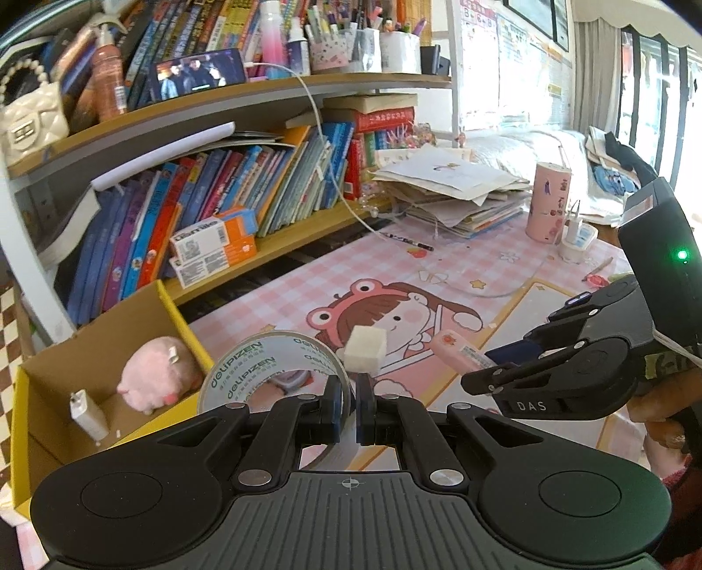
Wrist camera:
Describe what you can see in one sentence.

Your black gripper is in front of a desk with a pink checked cover showing a cartoon girl, with a roll of tape, an open box and shelves full of books nearby, while another gripper device is held at the right.

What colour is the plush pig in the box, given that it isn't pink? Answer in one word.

Pink.

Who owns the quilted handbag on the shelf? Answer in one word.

Unknown.

How far from the white charger plug at 87,410 is the pink cylindrical tumbler at 547,203 (cm)? Answer in JSON.

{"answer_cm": 83.2}

